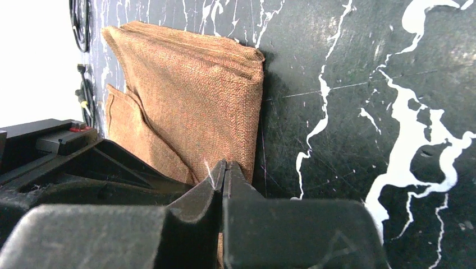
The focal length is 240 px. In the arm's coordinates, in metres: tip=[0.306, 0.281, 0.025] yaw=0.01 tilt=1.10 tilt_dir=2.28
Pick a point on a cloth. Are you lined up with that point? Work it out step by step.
Cloth: at (182, 117)
Spot straight below the gripper: (225, 165)
Error right in the picture ≈ -0.060 m
Error up in the picture ≈ 0.027 m
Picture right, in the arm's axes = (cos(yaw), sin(yaw)) = (cos(0.01), sin(0.01)) = (1.000, 0.010)
Picture up, in the arm's axes = (-sin(yaw), cos(yaw)) = (-0.010, 1.000)
Move = error right × picture right + error up × picture up = -0.060 × (1.000, 0.010) + 0.027 × (-0.010, 1.000) = (-0.060, 0.026) m
Target = tip + move = (0.306, 0.281) + (-0.060, 0.026) = (0.246, 0.307) m
Length of the move = √((-0.060)² + 0.026²) = 0.065 m
Lined up (within 0.02 m)? 0.065 ≥ 0.02, so no
